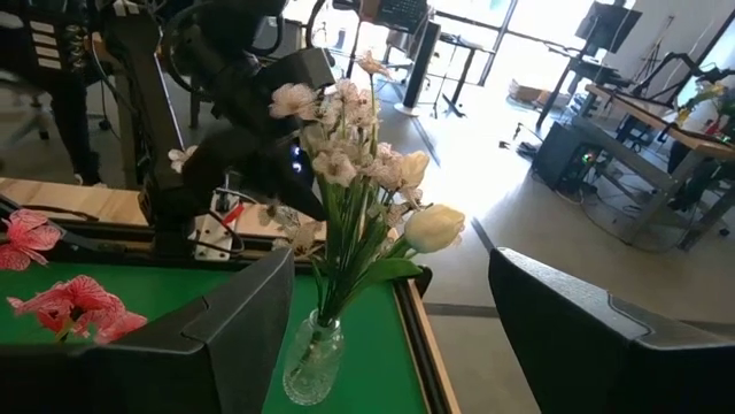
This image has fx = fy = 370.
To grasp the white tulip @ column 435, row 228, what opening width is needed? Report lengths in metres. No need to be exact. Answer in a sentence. The real-world width of the white tulip @ column 435, row 228 is close to 0.03 metres.
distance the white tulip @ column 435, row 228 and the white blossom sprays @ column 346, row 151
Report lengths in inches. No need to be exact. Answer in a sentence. The segment joining the white tulip @ column 435, row 228 and the white blossom sprays @ column 346, row 151 has a length of 4 inches.
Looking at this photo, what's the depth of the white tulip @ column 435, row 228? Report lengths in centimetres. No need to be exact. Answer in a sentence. The range from the camera to the white tulip @ column 435, row 228 is 27 centimetres.
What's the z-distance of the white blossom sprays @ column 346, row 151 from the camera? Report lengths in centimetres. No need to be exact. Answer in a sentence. The camera is separated from the white blossom sprays @ column 346, row 151 by 31 centimetres.
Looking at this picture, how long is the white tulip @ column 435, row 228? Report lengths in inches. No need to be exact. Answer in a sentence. Along its longest axis, the white tulip @ column 435, row 228 measures 2 inches.
